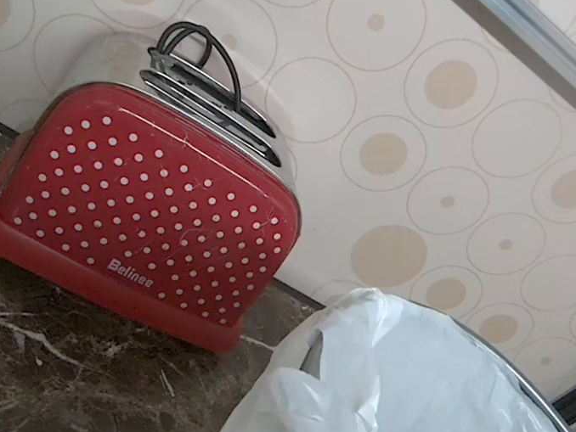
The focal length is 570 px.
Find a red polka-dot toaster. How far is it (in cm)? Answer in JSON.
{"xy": [138, 201], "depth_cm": 48.9}
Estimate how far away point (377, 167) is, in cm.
70.4
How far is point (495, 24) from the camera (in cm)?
60.7
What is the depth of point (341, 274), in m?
0.800
